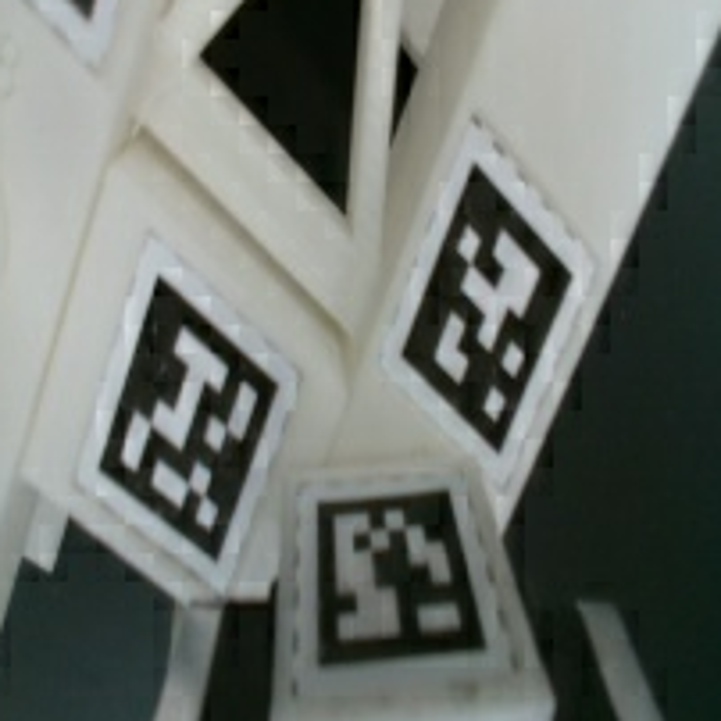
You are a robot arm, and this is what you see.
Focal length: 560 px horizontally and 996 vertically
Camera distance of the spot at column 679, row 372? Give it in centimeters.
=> 20.2 cm
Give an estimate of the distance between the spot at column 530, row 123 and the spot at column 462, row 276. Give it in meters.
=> 0.016 m
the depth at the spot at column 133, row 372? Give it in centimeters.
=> 8.5 cm
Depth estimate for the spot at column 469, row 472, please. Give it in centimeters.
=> 8.2 cm
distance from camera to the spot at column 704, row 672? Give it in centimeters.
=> 23.1 cm
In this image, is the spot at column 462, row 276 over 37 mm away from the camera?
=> yes
